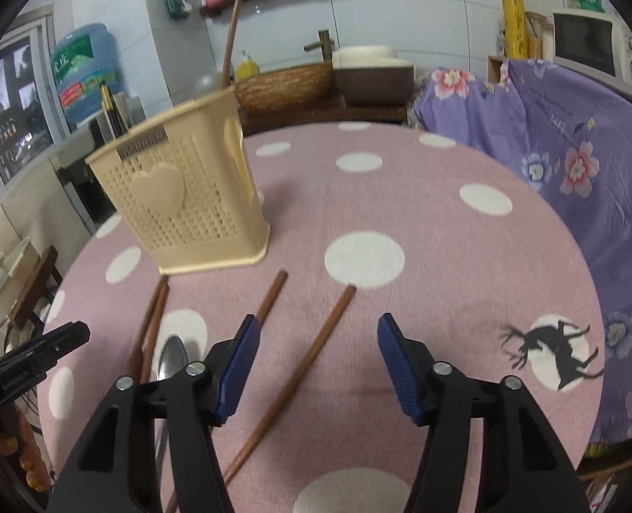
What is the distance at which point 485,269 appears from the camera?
0.190 meters

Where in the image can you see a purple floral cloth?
(569, 151)

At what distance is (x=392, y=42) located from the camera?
772 mm

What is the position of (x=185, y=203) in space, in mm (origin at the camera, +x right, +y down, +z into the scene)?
(-110, -44, 193)

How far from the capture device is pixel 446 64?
786 millimetres

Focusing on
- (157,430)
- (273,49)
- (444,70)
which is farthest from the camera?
(273,49)

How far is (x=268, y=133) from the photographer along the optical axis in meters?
0.559

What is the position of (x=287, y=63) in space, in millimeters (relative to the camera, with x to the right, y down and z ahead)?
(-130, -861, 906)

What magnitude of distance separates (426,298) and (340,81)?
67.1cm

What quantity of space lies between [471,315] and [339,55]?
70.1cm

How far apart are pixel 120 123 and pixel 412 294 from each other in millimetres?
329

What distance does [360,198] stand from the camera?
29.4 cm

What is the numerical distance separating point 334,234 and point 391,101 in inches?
22.44

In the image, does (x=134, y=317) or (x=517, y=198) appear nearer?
(x=134, y=317)

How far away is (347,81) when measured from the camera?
0.581 metres

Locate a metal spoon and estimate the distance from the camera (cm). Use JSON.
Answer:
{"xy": [172, 355], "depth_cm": 15.9}

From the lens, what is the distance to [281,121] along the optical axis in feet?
2.267

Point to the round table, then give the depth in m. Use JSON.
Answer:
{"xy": [444, 243], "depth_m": 0.221}

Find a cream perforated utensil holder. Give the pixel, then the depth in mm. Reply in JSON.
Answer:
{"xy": [185, 201], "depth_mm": 191}

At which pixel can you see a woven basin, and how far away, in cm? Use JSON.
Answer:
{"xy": [289, 88], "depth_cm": 65.7}

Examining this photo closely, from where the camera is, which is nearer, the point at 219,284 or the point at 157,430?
the point at 157,430

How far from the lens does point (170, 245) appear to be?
0.226 meters
